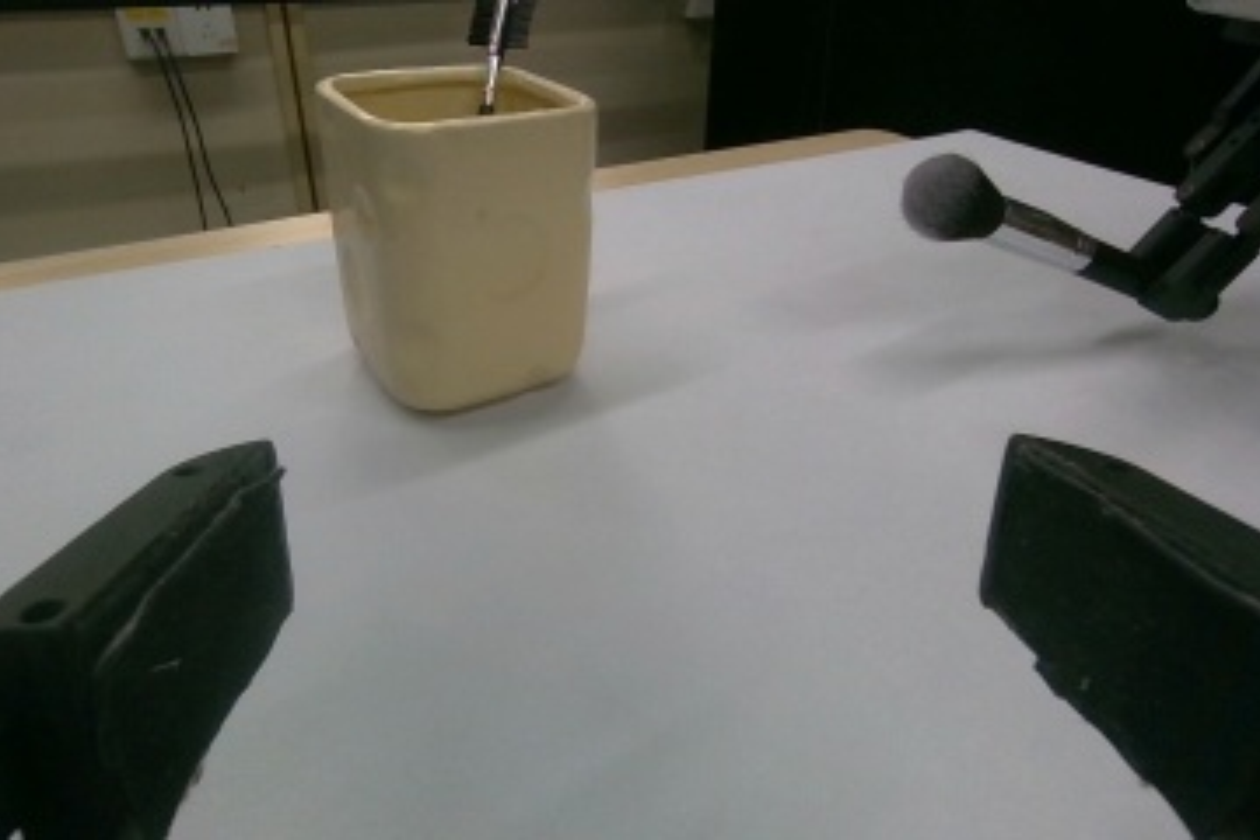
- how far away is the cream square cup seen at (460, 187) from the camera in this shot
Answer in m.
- 0.238 m.
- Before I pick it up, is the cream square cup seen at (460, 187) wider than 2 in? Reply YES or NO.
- YES.
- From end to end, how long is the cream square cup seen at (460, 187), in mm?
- 134 mm.
